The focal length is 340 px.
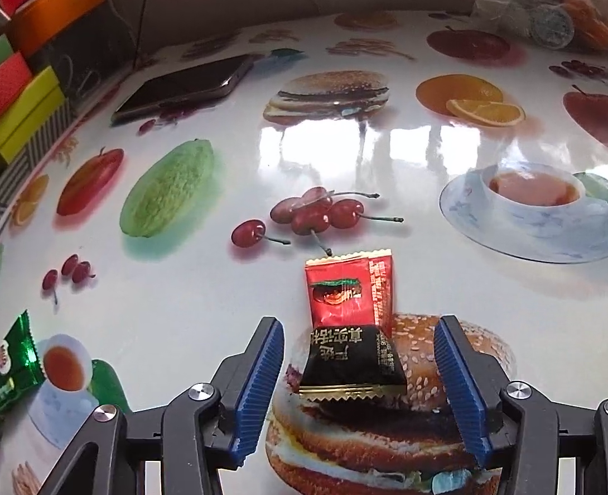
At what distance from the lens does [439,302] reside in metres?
0.13

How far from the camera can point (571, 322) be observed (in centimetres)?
10.6

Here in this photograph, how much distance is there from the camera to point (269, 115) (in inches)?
9.56

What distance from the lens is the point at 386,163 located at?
18.3 centimetres

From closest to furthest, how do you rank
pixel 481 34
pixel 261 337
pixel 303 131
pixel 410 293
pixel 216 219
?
pixel 261 337, pixel 410 293, pixel 216 219, pixel 303 131, pixel 481 34

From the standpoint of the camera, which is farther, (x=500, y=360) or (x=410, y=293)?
(x=410, y=293)

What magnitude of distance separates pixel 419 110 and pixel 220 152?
13.9 centimetres

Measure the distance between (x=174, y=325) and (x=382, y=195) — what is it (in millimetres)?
123

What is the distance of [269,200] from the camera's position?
18.9cm

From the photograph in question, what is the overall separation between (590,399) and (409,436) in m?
0.07

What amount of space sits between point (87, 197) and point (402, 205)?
0.838 ft

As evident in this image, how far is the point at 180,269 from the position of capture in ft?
0.58

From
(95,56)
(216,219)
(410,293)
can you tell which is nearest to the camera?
(410,293)

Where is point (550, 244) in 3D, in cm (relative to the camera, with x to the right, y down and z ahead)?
(11.2, 0.0, 12.8)

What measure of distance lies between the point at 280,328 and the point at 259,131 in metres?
0.16

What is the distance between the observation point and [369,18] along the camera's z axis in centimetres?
33.3

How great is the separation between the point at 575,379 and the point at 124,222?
266mm

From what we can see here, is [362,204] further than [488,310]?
Yes

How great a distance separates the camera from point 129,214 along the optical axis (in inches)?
8.62

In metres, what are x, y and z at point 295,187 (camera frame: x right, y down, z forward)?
(-0.005, -0.033, 0.190)

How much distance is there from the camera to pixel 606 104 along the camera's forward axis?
0.17 meters

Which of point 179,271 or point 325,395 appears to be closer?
point 325,395

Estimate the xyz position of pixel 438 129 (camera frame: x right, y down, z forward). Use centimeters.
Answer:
(8.0, -7.2, 18.9)
